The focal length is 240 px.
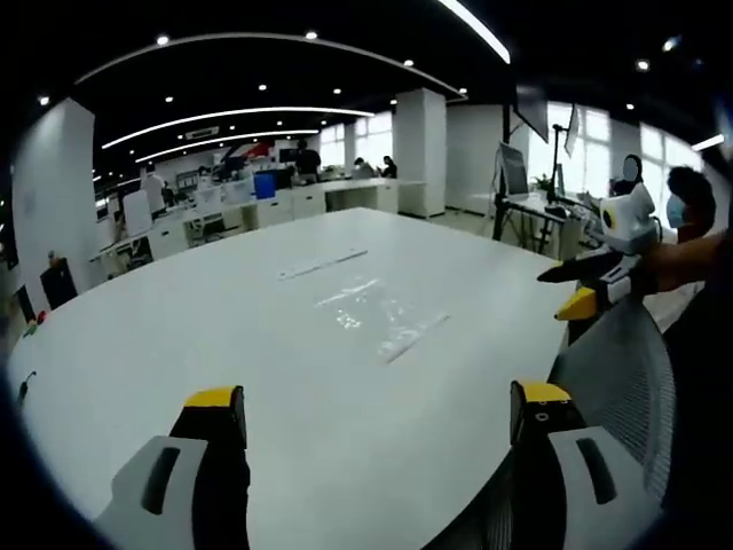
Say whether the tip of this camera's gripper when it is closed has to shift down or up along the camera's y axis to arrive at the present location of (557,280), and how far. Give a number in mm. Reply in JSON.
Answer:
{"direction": "up", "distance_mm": 45}

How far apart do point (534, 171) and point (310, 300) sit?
5.003 metres

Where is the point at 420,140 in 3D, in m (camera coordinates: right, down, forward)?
(0.941, -2.681, 4.223)

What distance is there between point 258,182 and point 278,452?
8.634 ft

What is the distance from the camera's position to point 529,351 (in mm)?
333

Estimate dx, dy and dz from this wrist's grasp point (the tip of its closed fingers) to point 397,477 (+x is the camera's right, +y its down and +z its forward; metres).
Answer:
(0.028, 0.153, 0.059)

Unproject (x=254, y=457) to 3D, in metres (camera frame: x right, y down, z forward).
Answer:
(-0.132, 0.203, 0.191)

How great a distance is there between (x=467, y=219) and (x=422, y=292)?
458.0 cm

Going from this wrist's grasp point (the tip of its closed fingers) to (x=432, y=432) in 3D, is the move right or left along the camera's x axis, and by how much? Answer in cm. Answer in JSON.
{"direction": "right", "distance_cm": 7.0}

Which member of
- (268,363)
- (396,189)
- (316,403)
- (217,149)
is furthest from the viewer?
(217,149)

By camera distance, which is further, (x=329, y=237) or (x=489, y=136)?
(x=489, y=136)

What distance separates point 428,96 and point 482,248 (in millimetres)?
4749

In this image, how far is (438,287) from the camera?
0.543m

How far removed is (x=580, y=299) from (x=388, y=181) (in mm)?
4010

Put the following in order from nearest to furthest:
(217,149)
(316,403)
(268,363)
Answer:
(316,403) → (268,363) → (217,149)

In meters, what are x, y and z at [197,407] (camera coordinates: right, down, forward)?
(-0.074, 0.055, 0.071)

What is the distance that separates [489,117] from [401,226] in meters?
4.872

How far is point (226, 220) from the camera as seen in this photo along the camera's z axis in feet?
12.640

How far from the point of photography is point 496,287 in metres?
0.533

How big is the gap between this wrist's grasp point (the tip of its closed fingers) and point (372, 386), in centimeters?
20.0

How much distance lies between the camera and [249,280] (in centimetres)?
58.8

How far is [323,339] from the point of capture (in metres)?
0.388

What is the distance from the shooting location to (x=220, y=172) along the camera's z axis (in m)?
4.485

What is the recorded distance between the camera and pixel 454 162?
15.800ft

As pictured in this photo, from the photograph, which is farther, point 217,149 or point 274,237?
point 217,149

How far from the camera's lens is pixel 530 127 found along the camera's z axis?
2.170 feet

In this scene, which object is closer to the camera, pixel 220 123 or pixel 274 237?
pixel 274 237
